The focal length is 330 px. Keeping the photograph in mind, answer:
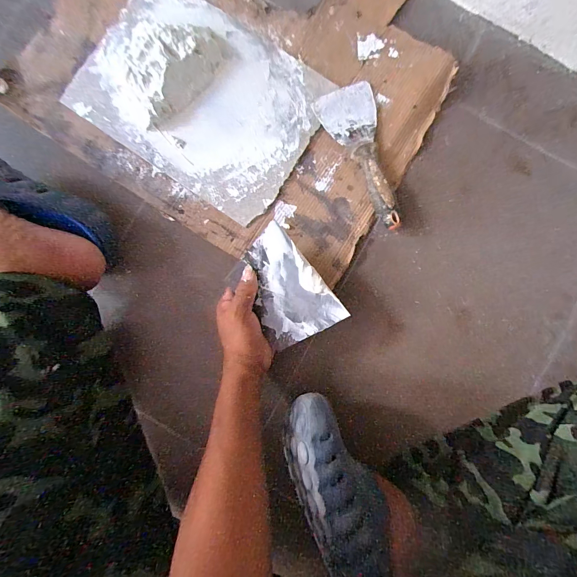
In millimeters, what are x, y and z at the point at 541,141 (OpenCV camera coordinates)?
(369, -215, 475)

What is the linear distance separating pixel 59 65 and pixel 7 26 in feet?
0.331

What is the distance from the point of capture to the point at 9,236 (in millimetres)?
350

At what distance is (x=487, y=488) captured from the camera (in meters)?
0.395

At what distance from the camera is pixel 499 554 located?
13.41 inches

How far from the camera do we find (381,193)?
16.95 inches

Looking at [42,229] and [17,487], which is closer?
[17,487]

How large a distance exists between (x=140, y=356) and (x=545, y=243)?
0.590 meters

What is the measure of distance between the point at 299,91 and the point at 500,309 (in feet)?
1.375

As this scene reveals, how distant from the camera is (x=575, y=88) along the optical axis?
1.576ft

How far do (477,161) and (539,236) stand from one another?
140mm

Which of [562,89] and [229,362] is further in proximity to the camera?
[562,89]

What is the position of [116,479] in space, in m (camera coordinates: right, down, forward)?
(-0.191, 0.211, 0.361)

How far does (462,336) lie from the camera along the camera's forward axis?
18.03 inches

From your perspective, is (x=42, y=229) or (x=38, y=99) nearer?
(x=42, y=229)

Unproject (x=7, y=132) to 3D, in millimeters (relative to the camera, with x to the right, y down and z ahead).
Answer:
(-382, -212, 444)

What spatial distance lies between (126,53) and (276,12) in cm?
22.2

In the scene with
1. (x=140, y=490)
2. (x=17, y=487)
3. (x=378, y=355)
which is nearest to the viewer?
(x=17, y=487)

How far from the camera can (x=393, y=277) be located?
1.497ft

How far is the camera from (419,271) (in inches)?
18.02

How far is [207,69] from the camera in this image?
0.455 m

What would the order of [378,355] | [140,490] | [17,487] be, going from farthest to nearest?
[378,355] > [140,490] > [17,487]

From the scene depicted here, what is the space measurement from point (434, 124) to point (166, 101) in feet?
1.239
